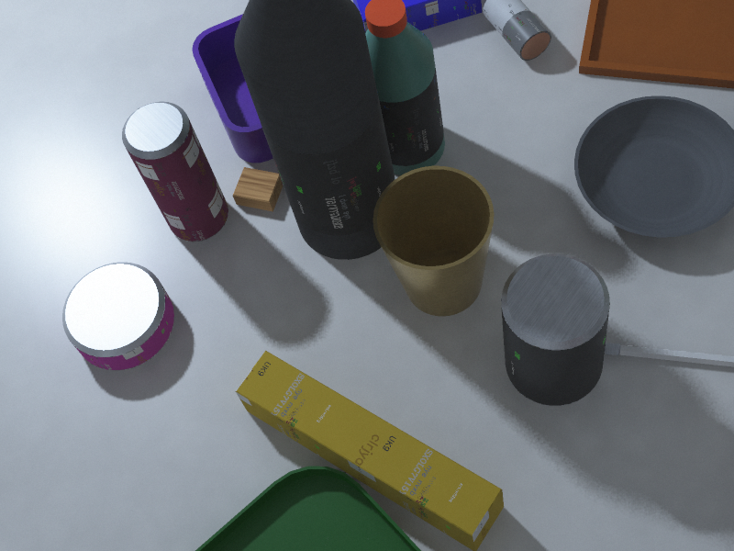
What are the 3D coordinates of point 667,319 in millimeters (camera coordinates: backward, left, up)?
(-894, -232, -34)

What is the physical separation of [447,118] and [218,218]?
0.22 meters

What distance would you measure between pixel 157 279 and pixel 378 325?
183mm

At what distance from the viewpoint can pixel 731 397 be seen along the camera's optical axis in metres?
0.86

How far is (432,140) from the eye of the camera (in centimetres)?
95.9

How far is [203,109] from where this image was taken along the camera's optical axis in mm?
1051

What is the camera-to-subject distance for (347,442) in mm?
836

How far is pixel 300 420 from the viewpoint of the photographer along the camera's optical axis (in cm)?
84.9

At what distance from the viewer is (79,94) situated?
107.9 cm

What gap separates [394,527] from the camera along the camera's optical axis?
82.9 cm

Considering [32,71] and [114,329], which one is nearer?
[114,329]

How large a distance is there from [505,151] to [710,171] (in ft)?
0.56

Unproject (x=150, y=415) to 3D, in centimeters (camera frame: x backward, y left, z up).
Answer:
(-91.4, 17.1, -11.1)

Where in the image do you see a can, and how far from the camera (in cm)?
[175, 170], 88.9 cm

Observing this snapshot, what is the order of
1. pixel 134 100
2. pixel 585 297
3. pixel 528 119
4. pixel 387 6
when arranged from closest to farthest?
pixel 585 297 < pixel 387 6 < pixel 528 119 < pixel 134 100

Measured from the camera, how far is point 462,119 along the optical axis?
100.8 cm

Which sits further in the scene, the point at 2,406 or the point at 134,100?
the point at 134,100

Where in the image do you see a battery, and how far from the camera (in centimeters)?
(517, 27), 100.8 centimeters

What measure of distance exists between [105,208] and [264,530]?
331 mm
